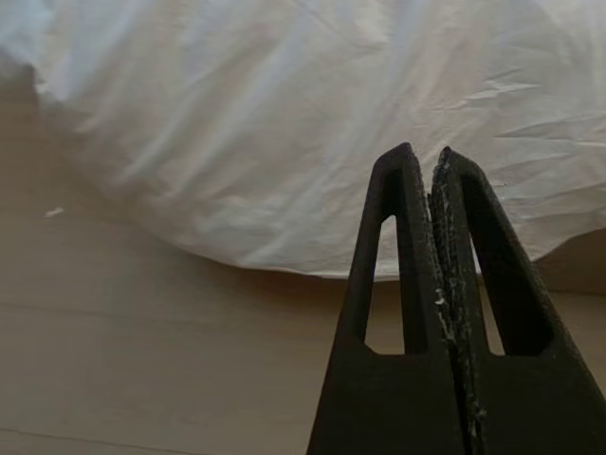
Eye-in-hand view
### Relative to the camera, is pixel 396,116 farther off than pixel 10,418? Yes or no?
No

### Depth reading at pixel 54,135? Answer in cm.
Somewhere near 74.2 cm.

### In the actual world, pixel 38,300 is how far from pixel 54,135? Answer in cm.
About 42.7 cm apart.

### Where along the depth axis is pixel 196,350, counting from the camera? Answer in cm.
97.1 cm from the camera.

### Is pixel 38,300 further away from the camera than pixel 105,41? Yes or no?
Yes

